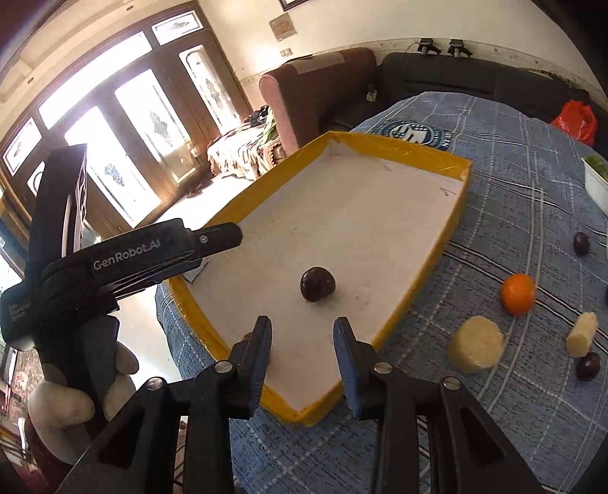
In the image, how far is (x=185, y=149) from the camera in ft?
8.33

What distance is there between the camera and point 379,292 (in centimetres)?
18.7

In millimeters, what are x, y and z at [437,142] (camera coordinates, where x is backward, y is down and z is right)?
(-306, -201, 232)

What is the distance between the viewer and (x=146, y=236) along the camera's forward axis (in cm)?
9.3

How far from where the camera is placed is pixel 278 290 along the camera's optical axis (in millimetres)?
221

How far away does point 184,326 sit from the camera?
0.21m

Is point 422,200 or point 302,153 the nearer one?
point 422,200

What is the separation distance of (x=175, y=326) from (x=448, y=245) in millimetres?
292

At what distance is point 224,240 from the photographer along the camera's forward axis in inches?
6.02

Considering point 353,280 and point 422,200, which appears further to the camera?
point 422,200

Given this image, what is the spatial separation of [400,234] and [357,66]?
167.9cm

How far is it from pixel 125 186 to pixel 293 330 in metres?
3.09

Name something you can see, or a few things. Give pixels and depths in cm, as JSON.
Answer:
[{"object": "dark plum", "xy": [317, 284], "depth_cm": 18.7}]

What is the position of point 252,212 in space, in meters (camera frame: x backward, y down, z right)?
(-0.298, -0.065, -0.063)

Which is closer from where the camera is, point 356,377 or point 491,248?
point 356,377

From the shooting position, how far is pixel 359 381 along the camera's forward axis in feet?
0.23

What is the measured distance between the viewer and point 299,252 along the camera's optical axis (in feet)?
0.80

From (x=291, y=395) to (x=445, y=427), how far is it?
130 millimetres
